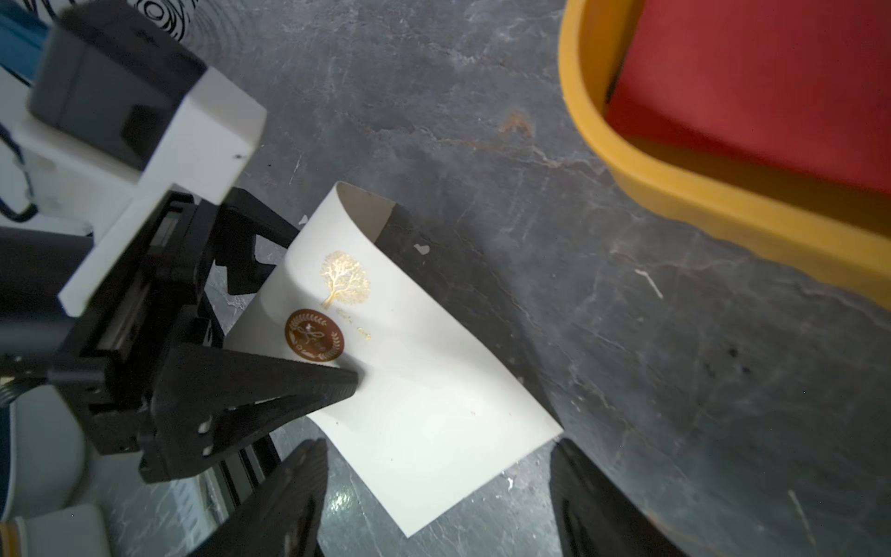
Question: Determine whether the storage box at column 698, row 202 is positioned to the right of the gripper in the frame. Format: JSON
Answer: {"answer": true}

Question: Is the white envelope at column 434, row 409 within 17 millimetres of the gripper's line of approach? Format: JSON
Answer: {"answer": false}

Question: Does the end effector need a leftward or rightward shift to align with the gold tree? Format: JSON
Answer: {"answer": "left"}

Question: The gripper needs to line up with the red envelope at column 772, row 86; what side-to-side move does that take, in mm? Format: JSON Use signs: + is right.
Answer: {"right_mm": 104}

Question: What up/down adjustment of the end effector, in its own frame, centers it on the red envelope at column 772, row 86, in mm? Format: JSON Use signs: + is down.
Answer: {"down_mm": -94}

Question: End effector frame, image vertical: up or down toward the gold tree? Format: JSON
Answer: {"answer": "up"}

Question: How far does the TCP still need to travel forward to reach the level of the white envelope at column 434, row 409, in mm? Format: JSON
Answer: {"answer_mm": 49}

